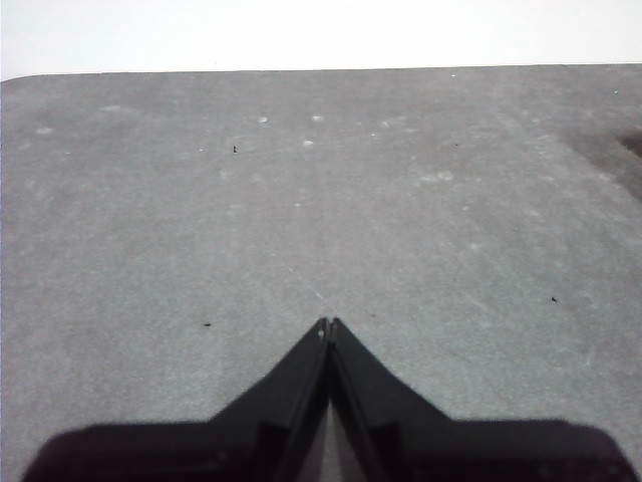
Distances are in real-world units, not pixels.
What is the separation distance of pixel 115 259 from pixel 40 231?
0.254ft

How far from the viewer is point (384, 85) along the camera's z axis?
25.75 inches

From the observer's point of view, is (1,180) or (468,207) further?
(1,180)

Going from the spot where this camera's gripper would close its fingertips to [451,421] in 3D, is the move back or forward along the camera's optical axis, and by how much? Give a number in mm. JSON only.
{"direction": "back", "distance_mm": 72}

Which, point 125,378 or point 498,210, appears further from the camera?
point 498,210

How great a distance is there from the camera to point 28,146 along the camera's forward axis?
0.475m

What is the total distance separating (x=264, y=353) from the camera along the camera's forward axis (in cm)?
25.7

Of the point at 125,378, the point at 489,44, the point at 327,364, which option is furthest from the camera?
the point at 489,44

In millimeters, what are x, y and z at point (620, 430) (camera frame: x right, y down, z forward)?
(142, 92, 222)

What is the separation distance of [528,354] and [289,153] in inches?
11.97

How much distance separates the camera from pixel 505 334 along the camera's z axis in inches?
10.69

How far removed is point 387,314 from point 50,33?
65.8cm

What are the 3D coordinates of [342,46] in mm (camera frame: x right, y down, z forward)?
(21, -299, 701)

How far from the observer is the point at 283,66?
0.709m

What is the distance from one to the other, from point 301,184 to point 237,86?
29.7 cm

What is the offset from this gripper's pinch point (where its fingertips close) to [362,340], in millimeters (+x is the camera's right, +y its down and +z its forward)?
(20, 31, 132)

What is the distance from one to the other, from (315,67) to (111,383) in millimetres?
596

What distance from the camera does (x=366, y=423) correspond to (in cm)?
7.8

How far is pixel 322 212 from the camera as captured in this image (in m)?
0.379

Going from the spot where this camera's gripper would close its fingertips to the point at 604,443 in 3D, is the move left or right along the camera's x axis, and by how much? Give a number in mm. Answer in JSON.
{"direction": "right", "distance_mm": 33}

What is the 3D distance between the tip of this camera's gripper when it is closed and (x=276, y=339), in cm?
13.9

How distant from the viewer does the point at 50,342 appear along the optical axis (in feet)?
0.858

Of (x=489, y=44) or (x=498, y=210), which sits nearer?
(x=498, y=210)

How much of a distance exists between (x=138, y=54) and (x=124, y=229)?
43.6 cm

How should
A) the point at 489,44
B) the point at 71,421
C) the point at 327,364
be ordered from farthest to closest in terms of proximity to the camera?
the point at 489,44, the point at 71,421, the point at 327,364

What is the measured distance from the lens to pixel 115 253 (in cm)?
32.9

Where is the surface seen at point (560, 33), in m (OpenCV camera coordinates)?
(0.366, -0.329, 0.723)
